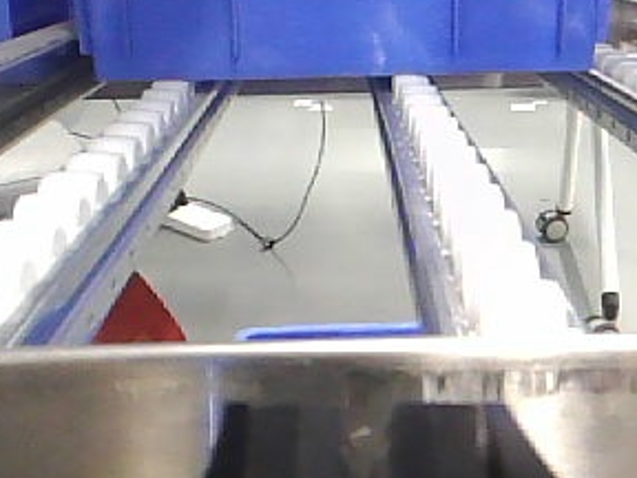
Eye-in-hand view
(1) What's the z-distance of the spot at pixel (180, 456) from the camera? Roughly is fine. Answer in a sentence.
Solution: From where the picture was taken, the spot at pixel (180, 456) is about 0.21 meters away.
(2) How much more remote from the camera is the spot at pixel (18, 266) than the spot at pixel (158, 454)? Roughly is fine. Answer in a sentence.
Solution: The extra depth of the spot at pixel (18, 266) over the spot at pixel (158, 454) is 0.16 meters.
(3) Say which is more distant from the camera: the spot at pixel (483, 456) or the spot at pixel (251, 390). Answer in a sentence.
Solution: Of the spot at pixel (483, 456) and the spot at pixel (251, 390), the one sitting further away is the spot at pixel (251, 390).
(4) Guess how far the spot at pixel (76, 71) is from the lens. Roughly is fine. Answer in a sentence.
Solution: The z-distance from the camera to the spot at pixel (76, 71) is 0.75 meters.
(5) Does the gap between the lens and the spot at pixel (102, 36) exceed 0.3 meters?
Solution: Yep.
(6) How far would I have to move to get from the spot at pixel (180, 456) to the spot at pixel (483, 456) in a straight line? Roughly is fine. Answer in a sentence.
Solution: The distance from the spot at pixel (180, 456) to the spot at pixel (483, 456) is 0.12 meters.
